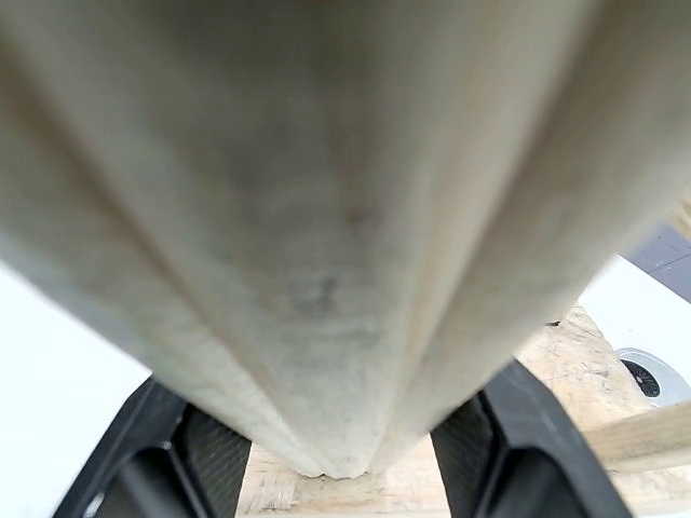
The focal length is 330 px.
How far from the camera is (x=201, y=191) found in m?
0.039

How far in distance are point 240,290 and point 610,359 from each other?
0.721 ft

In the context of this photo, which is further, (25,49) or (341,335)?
(341,335)

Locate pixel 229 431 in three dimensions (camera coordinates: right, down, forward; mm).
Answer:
(-24, 32, 69)

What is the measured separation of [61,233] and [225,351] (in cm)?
2.8

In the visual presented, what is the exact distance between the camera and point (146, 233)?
0.139 feet

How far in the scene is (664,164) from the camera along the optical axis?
0.125 ft

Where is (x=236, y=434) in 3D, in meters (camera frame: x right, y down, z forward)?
(-0.023, 0.034, 0.072)

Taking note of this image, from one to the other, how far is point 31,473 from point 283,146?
0.180m

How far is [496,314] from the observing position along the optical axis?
0.052 metres

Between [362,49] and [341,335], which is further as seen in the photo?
[341,335]

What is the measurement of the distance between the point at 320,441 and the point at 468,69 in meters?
0.070

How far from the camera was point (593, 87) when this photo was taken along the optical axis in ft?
0.113

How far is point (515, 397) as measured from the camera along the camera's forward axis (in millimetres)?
60

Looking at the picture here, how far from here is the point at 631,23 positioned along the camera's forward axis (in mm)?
31

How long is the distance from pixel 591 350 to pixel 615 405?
1.33 inches

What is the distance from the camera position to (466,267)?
0.047m

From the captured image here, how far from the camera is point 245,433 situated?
0.071 metres

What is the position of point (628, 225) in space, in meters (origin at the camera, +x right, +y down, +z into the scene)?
(0.038, -0.007, 0.043)
